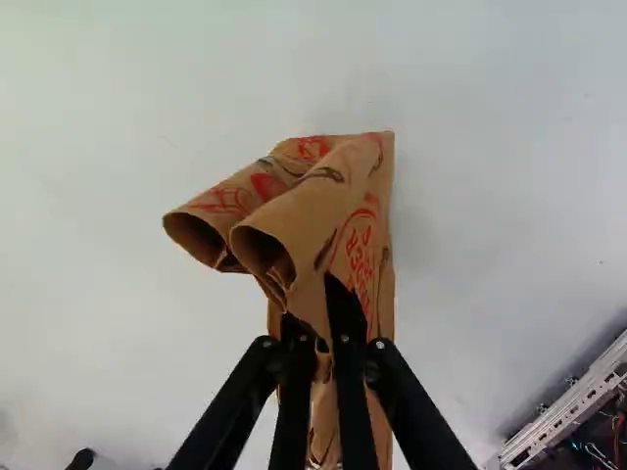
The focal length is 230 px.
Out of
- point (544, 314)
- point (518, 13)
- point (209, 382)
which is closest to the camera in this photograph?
point (518, 13)

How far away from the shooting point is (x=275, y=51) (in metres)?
0.436

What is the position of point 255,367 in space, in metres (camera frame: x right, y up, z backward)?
(-0.032, -0.059, -0.111)

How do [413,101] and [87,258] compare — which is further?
[87,258]

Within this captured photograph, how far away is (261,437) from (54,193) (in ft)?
3.133

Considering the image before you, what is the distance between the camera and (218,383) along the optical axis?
2.413 feet

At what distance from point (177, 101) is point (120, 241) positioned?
0.398 meters

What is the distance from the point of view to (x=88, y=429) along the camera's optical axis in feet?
3.081

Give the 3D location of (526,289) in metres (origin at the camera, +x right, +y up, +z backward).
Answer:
(0.434, -0.095, -0.491)

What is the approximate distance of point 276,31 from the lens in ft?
1.400

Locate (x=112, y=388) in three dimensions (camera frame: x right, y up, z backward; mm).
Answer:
(-757, -518, -824)

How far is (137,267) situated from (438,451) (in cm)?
78.4

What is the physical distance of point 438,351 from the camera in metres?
0.577

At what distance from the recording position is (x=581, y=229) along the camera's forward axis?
43.7cm

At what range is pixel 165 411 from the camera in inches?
32.28

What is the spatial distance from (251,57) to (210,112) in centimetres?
13.5

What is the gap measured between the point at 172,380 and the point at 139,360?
4.94 inches

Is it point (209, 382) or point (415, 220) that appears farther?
point (209, 382)

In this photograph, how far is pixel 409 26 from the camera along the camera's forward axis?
0.394m

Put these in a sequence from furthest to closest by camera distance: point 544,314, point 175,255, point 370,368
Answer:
point 175,255 → point 544,314 → point 370,368

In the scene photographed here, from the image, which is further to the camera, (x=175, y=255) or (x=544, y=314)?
(x=175, y=255)

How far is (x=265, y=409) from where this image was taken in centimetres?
73.7

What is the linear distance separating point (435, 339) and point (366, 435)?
0.573 m
